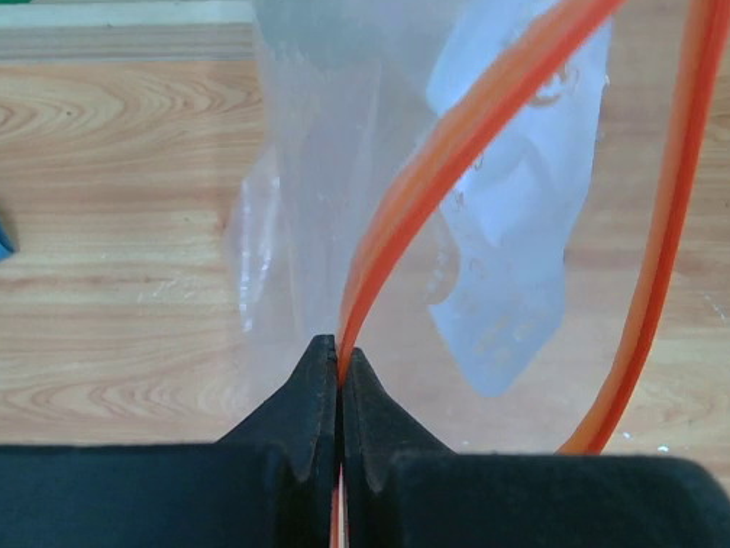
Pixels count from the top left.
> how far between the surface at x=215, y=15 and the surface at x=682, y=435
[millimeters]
I get 415 millimeters.
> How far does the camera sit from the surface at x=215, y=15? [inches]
Around 13.9 inches.
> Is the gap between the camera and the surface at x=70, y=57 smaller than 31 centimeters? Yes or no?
No
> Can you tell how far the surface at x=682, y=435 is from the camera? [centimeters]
39.0 centimeters.
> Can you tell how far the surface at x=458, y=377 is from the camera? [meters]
Somewhere near 0.393 meters.
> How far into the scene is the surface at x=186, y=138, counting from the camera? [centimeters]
Approximately 40.2 centimeters.
